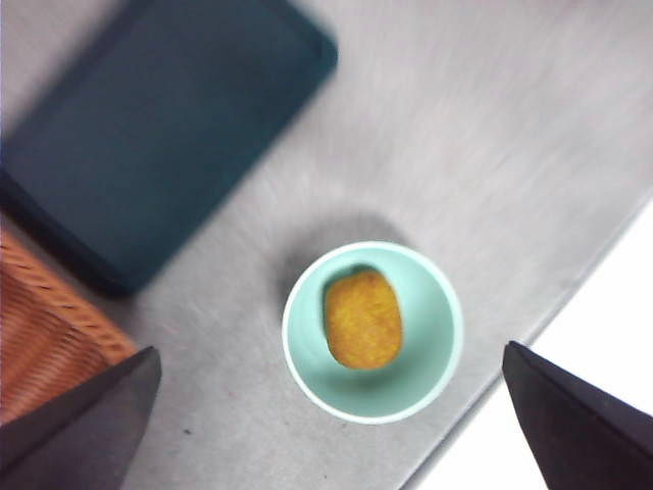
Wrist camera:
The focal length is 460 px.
Q: Is point (446, 423) farther from the camera than point (154, 352)? Format: JSON
A: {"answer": true}
Q: What distance is there between point (154, 352) and point (240, 420)? Use inches. Format: JSON
A: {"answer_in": 10.6}
Q: Point (446, 423) is how far from point (515, 159)? Use inches. Format: JSON
A: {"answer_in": 8.5}
Q: Under 6 in from the camera, point (240, 420)? Format: JSON
A: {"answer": false}
Q: How far is point (515, 159) from me, looking through this camera? Use inches. Format: JSON
A: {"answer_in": 14.6}
Q: Quick one: depth of point (358, 437)? Use inches. Format: JSON
A: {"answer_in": 14.4}
